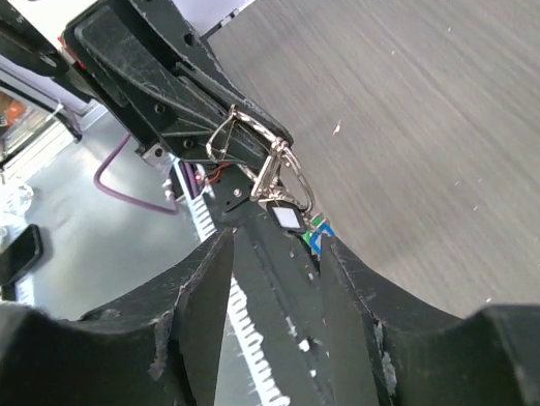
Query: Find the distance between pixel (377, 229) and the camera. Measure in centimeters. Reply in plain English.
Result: Pixel (377, 229) lies at roughly 46.0 centimeters from the camera.
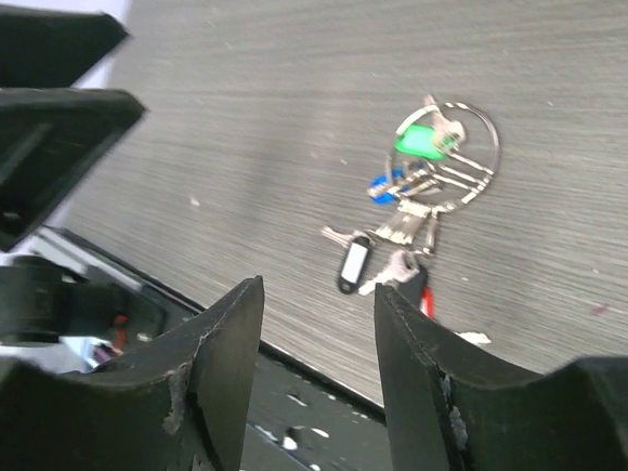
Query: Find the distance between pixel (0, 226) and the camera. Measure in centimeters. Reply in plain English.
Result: Pixel (0, 226) lies at roughly 18.4 centimeters from the camera.
